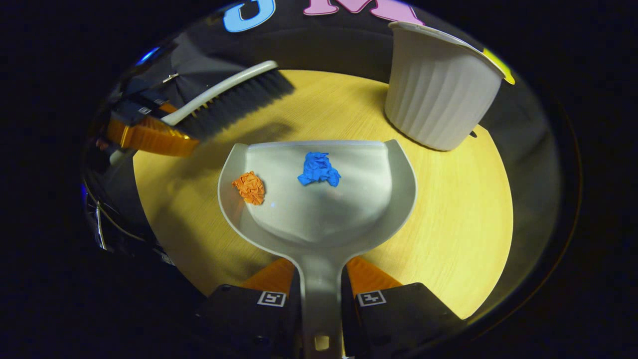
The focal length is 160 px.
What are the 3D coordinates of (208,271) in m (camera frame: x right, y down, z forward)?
(-0.145, 0.129, 0.137)

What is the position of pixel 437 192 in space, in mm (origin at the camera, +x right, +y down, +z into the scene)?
(170, 14, 184)

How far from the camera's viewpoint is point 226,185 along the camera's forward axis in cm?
14.4

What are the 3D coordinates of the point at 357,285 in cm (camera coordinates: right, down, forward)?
(2.4, 7.4, 8.0)

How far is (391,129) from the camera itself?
0.848 feet

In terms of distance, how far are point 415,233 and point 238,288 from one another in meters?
0.187

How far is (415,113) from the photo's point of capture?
0.653 feet

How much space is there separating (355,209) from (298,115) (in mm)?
231

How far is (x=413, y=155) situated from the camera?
223 millimetres

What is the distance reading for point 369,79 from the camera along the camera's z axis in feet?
1.313

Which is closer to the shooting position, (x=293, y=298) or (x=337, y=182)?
(x=293, y=298)

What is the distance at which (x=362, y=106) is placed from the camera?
300mm

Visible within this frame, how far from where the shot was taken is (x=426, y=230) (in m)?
0.157

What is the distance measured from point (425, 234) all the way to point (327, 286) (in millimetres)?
143

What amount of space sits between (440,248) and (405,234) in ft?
0.194

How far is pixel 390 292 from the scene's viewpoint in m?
0.062

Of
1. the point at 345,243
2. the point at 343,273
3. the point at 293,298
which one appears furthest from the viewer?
the point at 345,243

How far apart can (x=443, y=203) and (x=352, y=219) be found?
0.144 metres

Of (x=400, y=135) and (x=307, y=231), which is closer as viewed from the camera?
(x=307, y=231)

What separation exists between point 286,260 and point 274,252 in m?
0.015

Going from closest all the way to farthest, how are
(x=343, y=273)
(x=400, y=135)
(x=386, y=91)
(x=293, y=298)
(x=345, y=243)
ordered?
(x=293, y=298) → (x=343, y=273) → (x=345, y=243) → (x=400, y=135) → (x=386, y=91)

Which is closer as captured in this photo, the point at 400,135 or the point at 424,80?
the point at 424,80

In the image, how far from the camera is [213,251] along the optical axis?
15.4 cm
